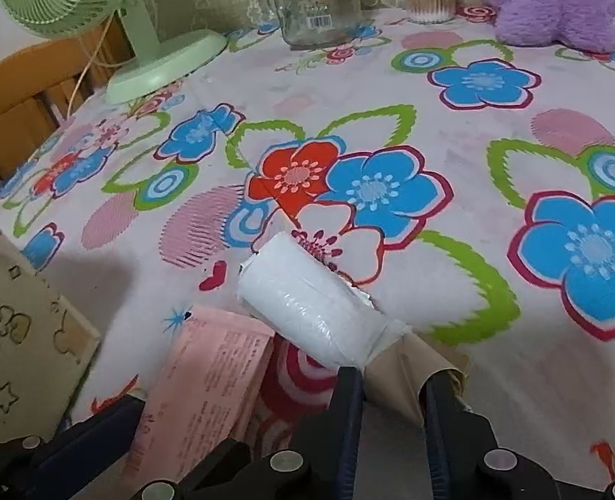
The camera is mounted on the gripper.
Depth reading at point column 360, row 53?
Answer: approx. 13.8 inches
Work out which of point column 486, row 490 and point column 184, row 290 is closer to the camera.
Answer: point column 486, row 490
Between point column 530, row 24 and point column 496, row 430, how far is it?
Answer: approx. 13.1 inches
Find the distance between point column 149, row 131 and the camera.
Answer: approx. 13.9 inches
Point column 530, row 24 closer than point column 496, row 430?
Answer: nope
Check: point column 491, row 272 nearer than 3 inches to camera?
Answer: nope
